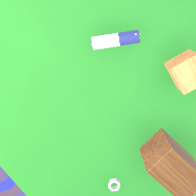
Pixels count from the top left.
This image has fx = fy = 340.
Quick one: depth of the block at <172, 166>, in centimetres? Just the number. 34.9
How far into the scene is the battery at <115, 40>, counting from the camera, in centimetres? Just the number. 35.1
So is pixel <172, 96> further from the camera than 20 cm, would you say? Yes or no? yes
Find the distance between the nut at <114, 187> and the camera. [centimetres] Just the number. 41.3
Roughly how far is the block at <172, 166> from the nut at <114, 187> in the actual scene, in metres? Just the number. 0.093
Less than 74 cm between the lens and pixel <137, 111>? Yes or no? yes
